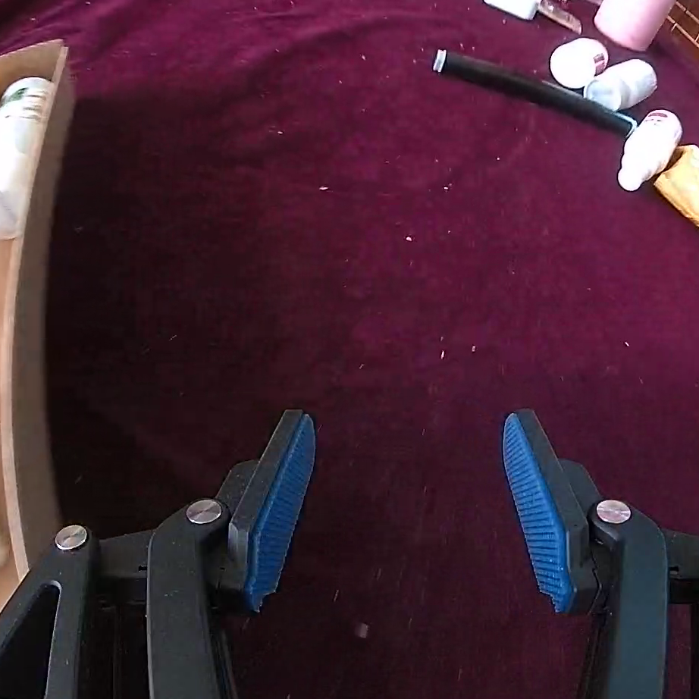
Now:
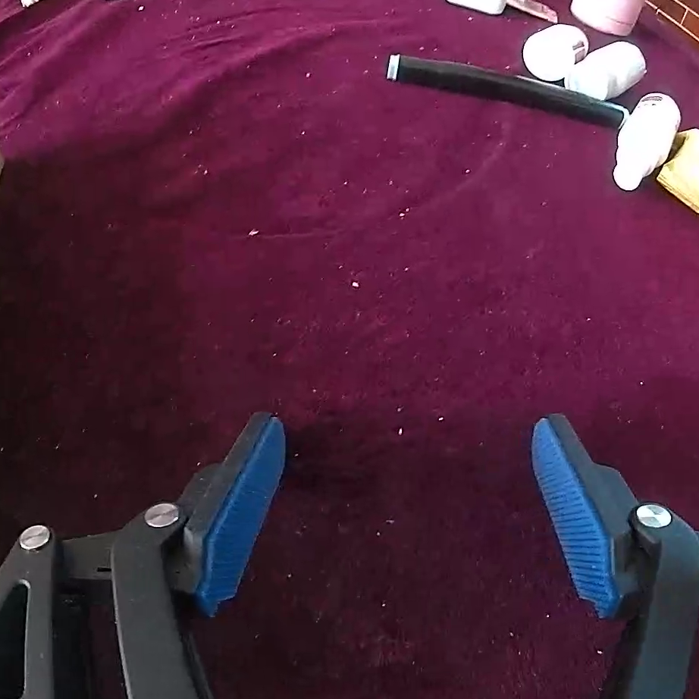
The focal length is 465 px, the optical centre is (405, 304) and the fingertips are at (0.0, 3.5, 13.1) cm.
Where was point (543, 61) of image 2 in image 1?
[566, 70]
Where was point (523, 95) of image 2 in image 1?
[548, 99]
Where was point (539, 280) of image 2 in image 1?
[553, 254]
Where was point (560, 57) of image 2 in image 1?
[582, 70]
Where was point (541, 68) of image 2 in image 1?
[564, 76]
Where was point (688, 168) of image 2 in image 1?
[682, 178]
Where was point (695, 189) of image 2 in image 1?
[686, 196]
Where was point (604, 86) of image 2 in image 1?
[618, 98]
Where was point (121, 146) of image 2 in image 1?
[196, 100]
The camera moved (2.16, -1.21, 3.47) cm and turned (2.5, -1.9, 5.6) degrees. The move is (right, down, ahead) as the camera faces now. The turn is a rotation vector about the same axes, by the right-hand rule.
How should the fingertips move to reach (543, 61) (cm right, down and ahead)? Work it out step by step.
In image 1: (566, 70)
Lens distortion: too large to triangulate
Estimated depth ~ 25.5 cm
Right of the camera ~ 8.7 cm
Down from the camera ~ -15.4 cm
Offset = (right, down, depth) - fingertips = (8.7, -15.4, 25.5) - (0.0, 3.5, 13.1) = (8.7, -18.9, 12.4) cm
Is that point where the fingertips would close? no
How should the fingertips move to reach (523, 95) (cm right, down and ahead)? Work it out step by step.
In image 1: (548, 99)
Lens distortion: too large to triangulate
Estimated depth ~ 23.4 cm
Right of the camera ~ 6.6 cm
Down from the camera ~ -11.6 cm
Offset = (right, down, depth) - fingertips = (6.6, -11.6, 23.4) - (0.0, 3.5, 13.1) = (6.6, -15.1, 10.3) cm
Is that point where the fingertips would close? no
